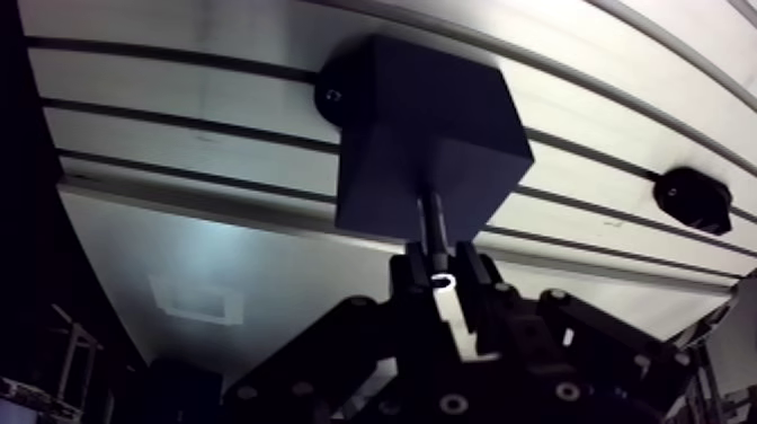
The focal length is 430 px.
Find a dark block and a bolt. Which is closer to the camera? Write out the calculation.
Dark block: at (419, 105), depth ≈ 17.9 cm
Bolt: at (566, 390), depth ≈ 8.0 cm
Depths: 8.0 < 17.9
Closer: bolt
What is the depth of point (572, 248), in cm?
36.3
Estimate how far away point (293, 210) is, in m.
0.32
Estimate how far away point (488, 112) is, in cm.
19.0
